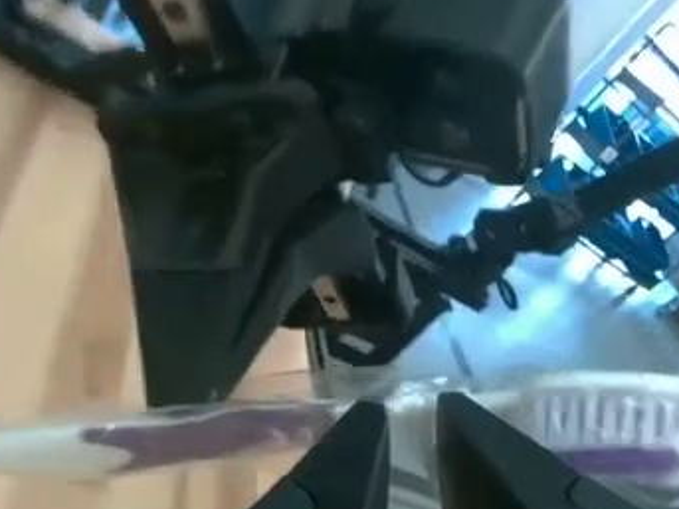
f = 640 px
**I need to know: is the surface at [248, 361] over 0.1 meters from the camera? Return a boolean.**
true

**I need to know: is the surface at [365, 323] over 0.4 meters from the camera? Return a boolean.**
false

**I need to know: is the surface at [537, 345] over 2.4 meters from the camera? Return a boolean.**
true

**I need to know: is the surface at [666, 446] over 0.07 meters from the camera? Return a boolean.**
true

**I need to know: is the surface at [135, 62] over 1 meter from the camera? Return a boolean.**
false

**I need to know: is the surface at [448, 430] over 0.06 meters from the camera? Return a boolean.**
true

